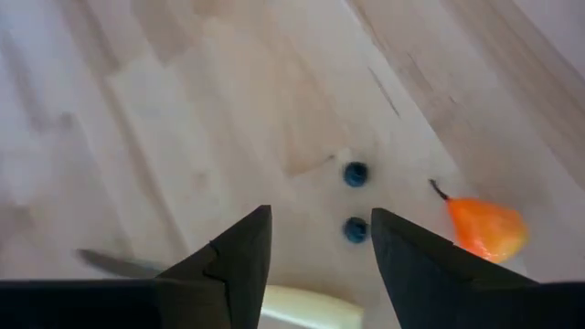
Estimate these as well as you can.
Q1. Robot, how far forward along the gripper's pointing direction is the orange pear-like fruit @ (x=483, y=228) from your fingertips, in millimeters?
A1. 25

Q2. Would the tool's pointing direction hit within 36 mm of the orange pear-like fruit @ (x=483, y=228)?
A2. no

